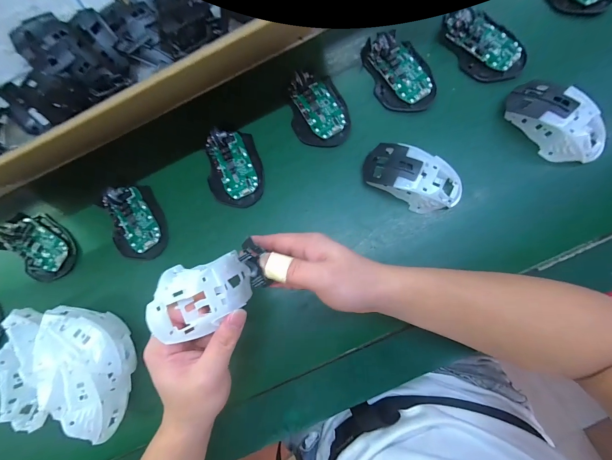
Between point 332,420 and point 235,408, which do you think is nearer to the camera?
point 235,408

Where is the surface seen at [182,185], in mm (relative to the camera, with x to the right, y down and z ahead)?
(-172, -62, 377)

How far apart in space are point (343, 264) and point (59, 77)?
43.9 cm

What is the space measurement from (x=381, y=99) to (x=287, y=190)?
0.175m

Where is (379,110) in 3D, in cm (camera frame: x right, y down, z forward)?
(9.7, -15.8, 36.1)

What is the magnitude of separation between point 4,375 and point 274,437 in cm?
33.6

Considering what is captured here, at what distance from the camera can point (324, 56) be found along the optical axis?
0.384 meters

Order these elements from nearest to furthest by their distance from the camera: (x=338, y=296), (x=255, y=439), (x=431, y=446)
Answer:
(x=338, y=296) < (x=431, y=446) < (x=255, y=439)

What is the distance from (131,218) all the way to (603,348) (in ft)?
1.666

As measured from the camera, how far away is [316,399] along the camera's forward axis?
32.3cm

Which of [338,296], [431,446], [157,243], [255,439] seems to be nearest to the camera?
[338,296]

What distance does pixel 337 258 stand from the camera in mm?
243

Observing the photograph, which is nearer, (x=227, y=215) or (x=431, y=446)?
(x=431, y=446)

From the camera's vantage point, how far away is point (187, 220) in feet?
1.227

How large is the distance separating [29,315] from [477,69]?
24.70 inches

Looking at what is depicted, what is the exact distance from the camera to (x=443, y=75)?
0.356 metres

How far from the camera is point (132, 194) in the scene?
0.372 metres

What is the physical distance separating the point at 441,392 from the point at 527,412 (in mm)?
130

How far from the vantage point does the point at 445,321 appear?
10.00 inches

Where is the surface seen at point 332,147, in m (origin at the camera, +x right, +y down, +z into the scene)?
(0.035, -0.109, 0.359)

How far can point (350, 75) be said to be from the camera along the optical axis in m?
0.374

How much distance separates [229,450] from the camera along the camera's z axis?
303mm

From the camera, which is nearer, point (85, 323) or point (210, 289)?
point (210, 289)
